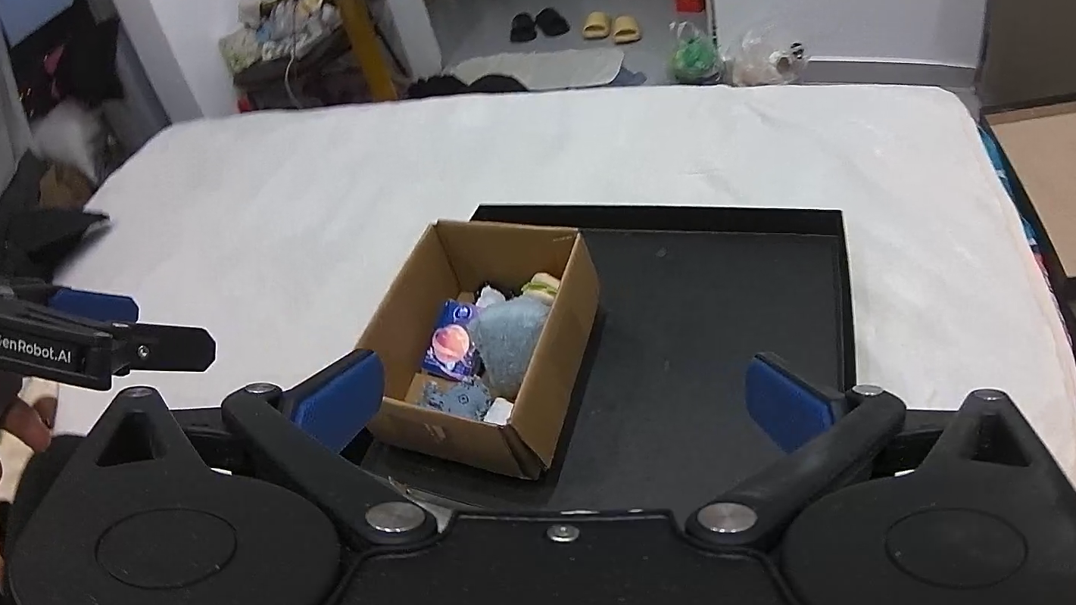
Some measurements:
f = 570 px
Q1. Need depth of the cardboard box seen at column 456, row 257 from the camera. [inches] Just the number.
A1. 22.5

Q2. In this image, is the cardboard box seen at column 456, row 257 narrower than 4 inches?
A2. no

Q3. camera to the black tray seen at column 700, row 288 distance pls
[inches] Just the number.
A3. 21.7

